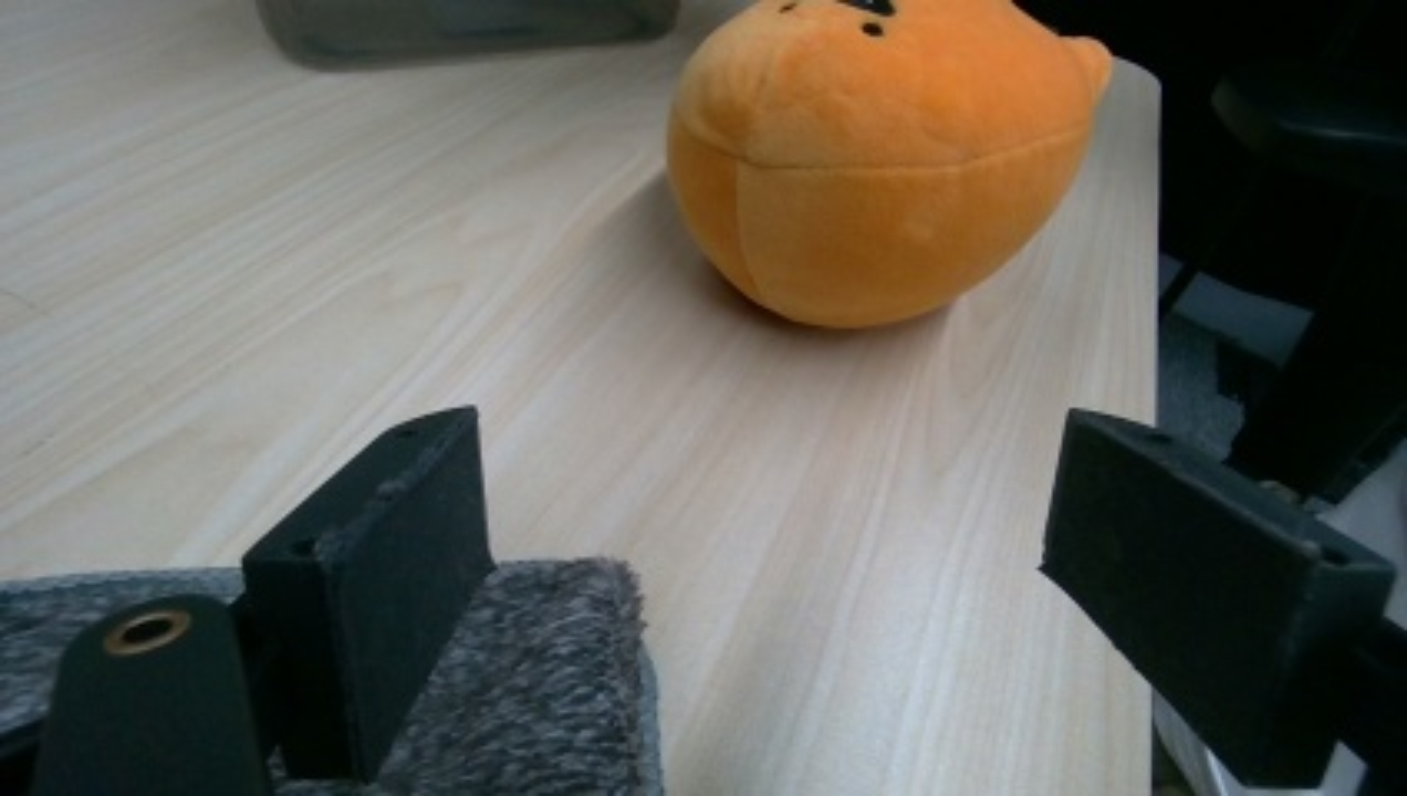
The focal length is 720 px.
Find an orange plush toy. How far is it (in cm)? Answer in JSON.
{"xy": [881, 124], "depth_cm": 18.4}
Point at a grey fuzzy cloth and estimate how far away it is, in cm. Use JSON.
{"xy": [529, 721], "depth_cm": 13.1}
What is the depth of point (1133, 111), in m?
0.436
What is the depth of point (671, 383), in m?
0.229
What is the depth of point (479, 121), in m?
0.309
